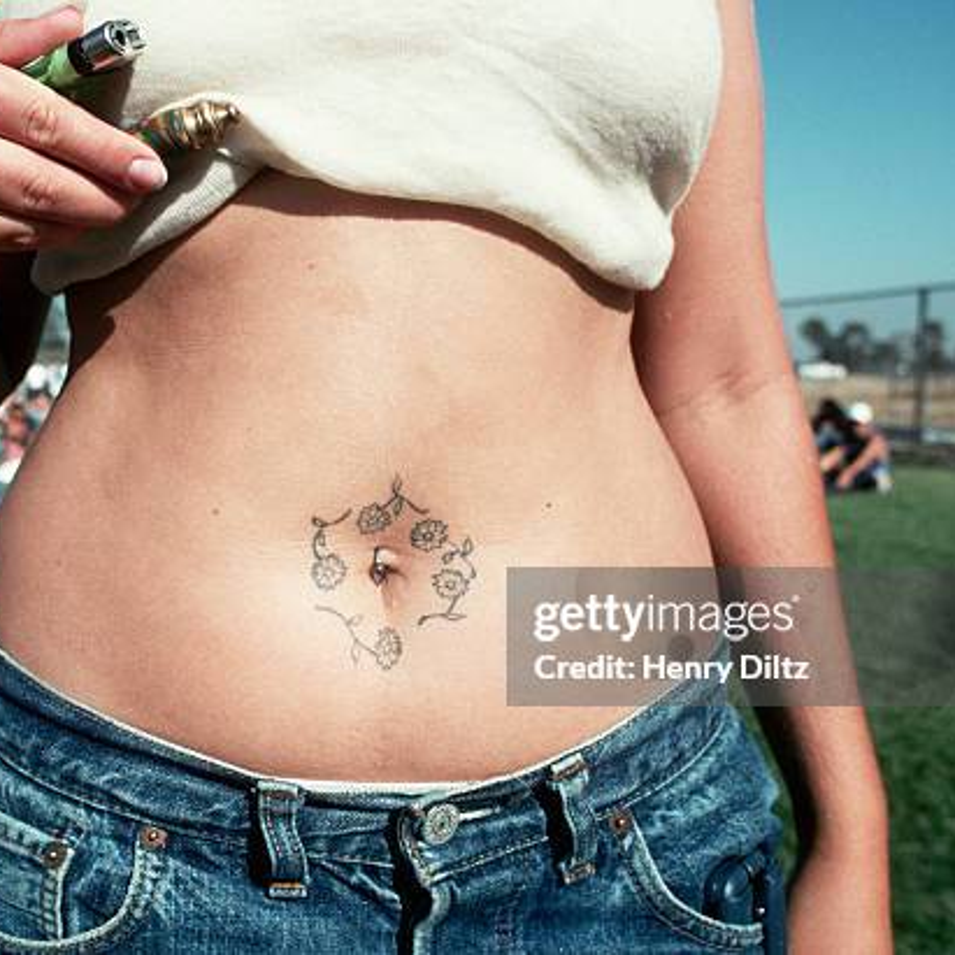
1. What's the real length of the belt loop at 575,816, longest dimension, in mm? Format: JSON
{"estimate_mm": 51}
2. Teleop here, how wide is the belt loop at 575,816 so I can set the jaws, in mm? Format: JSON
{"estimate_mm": 13}
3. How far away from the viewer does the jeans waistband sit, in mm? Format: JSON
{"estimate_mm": 529}
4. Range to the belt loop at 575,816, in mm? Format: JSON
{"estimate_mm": 554}
